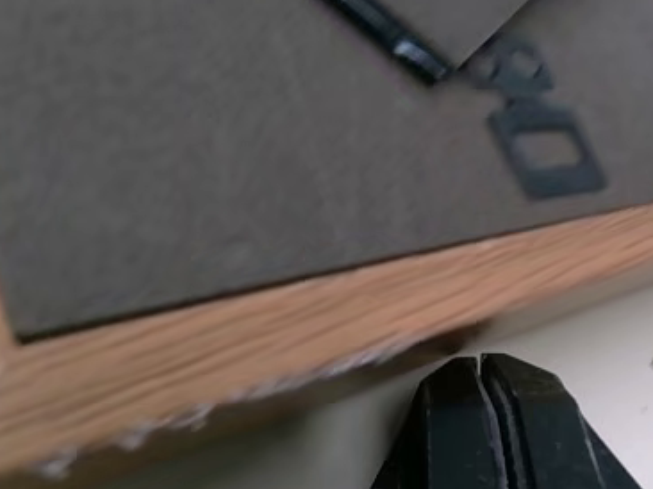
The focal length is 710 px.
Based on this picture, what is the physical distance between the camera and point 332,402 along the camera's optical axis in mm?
97

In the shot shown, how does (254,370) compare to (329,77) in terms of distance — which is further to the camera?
(329,77)

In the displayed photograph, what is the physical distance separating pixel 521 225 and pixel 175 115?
4.7 cm

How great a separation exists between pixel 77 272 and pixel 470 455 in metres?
0.041

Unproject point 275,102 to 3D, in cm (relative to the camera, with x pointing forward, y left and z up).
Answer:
(8.4, 0.6, 1.6)

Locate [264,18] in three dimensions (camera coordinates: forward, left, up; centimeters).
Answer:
(9.1, 0.7, 2.8)

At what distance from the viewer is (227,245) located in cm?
7.1

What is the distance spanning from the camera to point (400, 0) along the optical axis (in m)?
0.101

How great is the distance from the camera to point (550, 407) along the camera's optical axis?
0.073 m

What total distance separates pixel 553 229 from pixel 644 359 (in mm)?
56

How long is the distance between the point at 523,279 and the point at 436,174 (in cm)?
1.8

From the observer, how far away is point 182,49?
8.3cm

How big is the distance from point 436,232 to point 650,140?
6.2cm

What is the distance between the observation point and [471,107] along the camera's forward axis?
10.2cm

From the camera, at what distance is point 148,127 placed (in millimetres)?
75

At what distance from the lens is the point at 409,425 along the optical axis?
0.078 metres

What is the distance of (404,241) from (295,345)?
20 mm

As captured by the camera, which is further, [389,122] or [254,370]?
[389,122]

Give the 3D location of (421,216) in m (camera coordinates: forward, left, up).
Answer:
(0.086, -0.012, 0.003)

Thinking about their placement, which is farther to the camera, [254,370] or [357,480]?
[357,480]

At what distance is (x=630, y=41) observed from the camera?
137 millimetres
